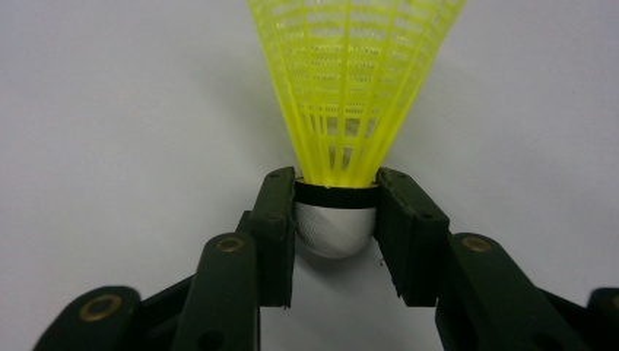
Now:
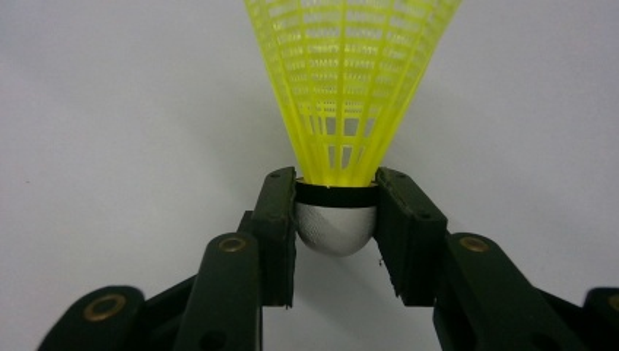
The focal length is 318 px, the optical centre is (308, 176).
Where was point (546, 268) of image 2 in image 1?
[588, 275]
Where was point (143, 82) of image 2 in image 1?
[100, 58]
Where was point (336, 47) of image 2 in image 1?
moved
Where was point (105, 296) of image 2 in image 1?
on the gripper
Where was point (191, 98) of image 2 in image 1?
[161, 77]
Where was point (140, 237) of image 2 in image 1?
[100, 249]
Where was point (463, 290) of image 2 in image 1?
on the gripper
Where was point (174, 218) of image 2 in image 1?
[141, 225]
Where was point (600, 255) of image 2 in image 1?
out of view
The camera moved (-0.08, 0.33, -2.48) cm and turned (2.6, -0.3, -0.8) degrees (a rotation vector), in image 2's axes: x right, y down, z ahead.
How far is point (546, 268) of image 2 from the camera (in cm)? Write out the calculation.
Match in image 1: (588, 275)
Lens distortion: small
Corrected for the turn = (588, 275) rotated by (-2.6, 0.3, 0.8) degrees = (594, 296)
Disparity in x = 594 − 546 = 48 px
Pixels from centre = 594 − 308 = 286 px
Depth = (focal length × move right − pixels from centre × move ahead) ÷ disparity = (318 × (-0.08) − 286 × (-2.48)) ÷ 48 = (-25.44 − (-709.28)) ÷ 48 = 683.84 ÷ 48 = 14.2 cm
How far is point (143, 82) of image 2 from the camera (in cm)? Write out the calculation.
Match in image 1: (100, 58)
Lens distortion: small
Corrected for the turn = (100, 58) rotated by (-2.6, 0.3, 0.8) degrees = (107, 72)
Disparity in x = 107 − 143 = -36 px
Pixels from centre = 107 − 308 = -201 px
Depth = (focal length × move right − pixels from centre × move ahead) ÷ disparity = (318 × (-0.08) − (-201) × (-2.48)) ÷ (-36) = (-25.44 − 498.48) ÷ (-36) = -523.92 ÷ (-36) = 14.6 cm
